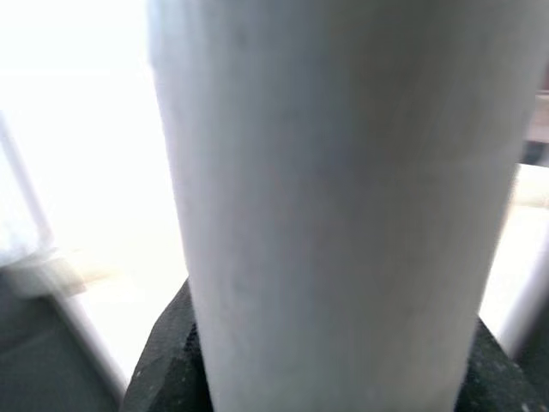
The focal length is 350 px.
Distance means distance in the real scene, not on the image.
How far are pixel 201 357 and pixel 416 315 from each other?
38mm

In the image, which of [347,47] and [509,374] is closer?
[347,47]

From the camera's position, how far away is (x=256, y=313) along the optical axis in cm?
5.4

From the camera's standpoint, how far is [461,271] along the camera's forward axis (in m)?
0.05

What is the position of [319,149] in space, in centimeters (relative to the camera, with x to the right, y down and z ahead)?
(0.5, -0.7, 4.2)

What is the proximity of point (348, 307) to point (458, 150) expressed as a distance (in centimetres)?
2.7

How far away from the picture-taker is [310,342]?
0.06 meters

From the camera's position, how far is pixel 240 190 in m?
0.05

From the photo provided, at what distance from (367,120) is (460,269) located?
28 mm

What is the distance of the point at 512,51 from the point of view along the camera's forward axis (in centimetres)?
4.0

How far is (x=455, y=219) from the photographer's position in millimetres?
47

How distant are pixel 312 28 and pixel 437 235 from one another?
3.1 cm

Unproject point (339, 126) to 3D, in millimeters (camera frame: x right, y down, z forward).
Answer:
(7, -9, 41)

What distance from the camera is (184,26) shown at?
0.04 m

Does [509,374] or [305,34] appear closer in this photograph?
[305,34]

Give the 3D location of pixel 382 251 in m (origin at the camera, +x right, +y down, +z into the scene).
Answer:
(0.015, 0.007, 0.048)

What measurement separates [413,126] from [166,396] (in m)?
0.06

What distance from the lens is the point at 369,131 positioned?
0.133 feet

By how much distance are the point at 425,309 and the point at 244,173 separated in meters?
0.04

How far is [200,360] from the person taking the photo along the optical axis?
63mm
